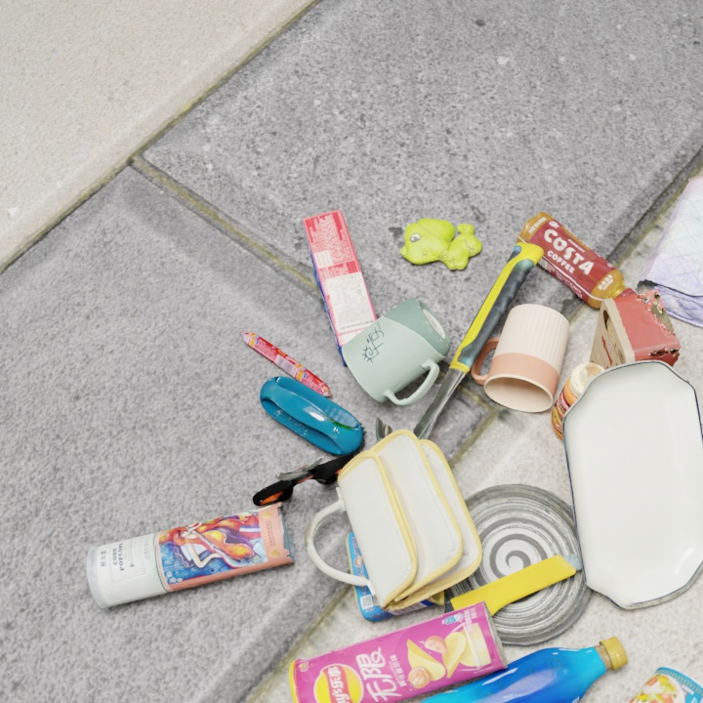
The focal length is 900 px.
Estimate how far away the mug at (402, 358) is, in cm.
103.8
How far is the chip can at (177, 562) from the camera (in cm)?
99.2
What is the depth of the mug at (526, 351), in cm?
108.4
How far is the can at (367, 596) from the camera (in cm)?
96.9
